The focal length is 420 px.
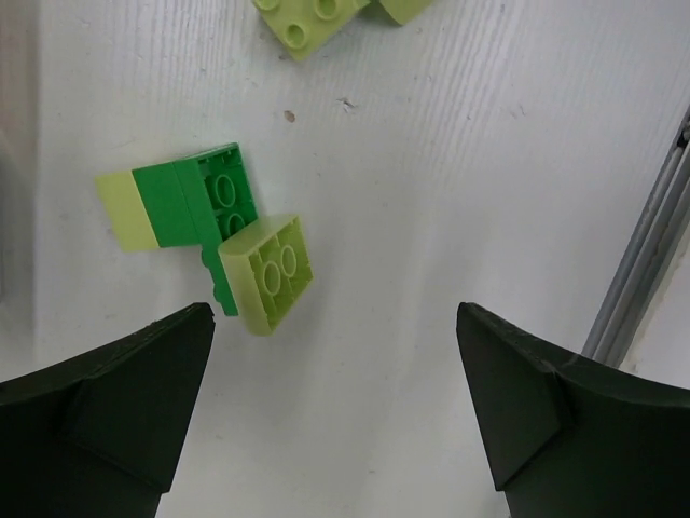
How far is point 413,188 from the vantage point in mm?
213

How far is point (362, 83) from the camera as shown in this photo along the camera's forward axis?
7.57 inches

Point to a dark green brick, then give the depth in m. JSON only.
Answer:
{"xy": [205, 200], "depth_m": 0.151}

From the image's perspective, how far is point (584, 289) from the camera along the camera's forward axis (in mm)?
254

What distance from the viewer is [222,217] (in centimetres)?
16.7

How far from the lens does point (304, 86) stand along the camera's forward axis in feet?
0.62

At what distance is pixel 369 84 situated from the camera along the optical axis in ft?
0.63

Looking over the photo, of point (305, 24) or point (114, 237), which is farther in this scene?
point (114, 237)

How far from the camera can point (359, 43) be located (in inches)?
7.33

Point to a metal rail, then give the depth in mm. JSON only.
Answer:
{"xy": [646, 247], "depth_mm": 252}

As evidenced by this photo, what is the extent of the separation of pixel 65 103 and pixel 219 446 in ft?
0.63

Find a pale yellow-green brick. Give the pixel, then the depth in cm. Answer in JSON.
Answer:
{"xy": [271, 270], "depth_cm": 15.7}

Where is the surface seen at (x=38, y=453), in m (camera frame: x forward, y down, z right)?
(0.067, 0.030, -0.050)

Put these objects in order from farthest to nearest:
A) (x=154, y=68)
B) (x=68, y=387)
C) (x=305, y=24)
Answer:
(x=154, y=68) → (x=305, y=24) → (x=68, y=387)

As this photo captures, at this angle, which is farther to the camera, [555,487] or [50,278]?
[50,278]

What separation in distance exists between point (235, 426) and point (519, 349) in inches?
7.62

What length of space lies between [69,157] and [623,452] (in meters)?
0.21

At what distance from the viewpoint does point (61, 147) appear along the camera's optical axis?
0.587 feet

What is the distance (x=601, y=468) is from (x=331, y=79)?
0.577ft

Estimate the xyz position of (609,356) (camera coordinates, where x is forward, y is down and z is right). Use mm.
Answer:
(277, 61, 173)
